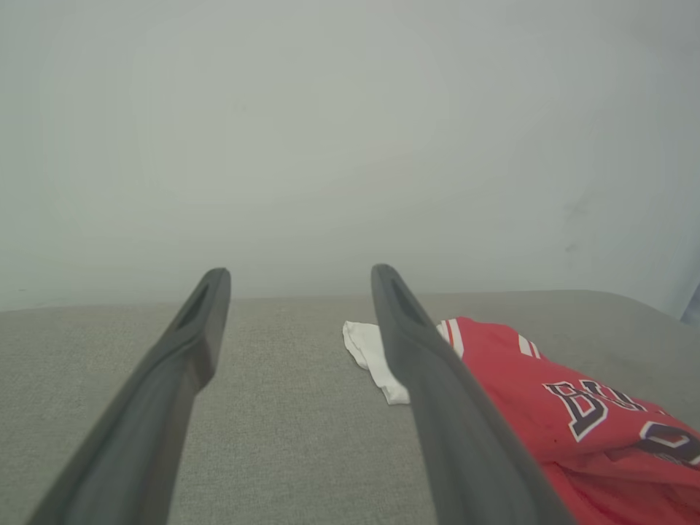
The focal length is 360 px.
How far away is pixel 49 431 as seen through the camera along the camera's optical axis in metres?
0.25

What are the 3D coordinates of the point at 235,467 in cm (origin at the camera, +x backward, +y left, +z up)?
(-25.2, 8.3, -14.8)

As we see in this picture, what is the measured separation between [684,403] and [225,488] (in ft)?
1.49

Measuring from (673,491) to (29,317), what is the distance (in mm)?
618

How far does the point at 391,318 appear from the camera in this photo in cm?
8.5

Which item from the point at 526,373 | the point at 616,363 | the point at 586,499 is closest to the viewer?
the point at 586,499

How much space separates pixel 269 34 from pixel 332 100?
0.443 feet

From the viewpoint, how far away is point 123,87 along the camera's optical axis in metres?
0.48

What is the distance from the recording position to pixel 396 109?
0.61 m

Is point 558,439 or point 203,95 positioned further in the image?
point 203,95

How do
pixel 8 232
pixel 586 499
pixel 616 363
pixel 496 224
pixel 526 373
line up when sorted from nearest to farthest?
pixel 586 499 → pixel 526 373 → pixel 616 363 → pixel 8 232 → pixel 496 224

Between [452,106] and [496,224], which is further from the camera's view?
[496,224]

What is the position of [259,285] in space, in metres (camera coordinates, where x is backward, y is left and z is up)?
(-0.663, 0.172, -0.044)

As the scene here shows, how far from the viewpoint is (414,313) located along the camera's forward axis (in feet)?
0.29

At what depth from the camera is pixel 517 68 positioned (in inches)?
25.27

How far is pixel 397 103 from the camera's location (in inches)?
23.88

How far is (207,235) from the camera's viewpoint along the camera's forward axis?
60.1 cm

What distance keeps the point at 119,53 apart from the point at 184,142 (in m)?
0.15

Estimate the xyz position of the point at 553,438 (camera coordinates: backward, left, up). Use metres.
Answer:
(-0.250, -0.136, -0.118)

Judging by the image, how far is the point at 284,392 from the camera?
0.32 m

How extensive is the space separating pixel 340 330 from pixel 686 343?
0.49 metres

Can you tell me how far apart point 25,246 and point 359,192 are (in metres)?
0.57
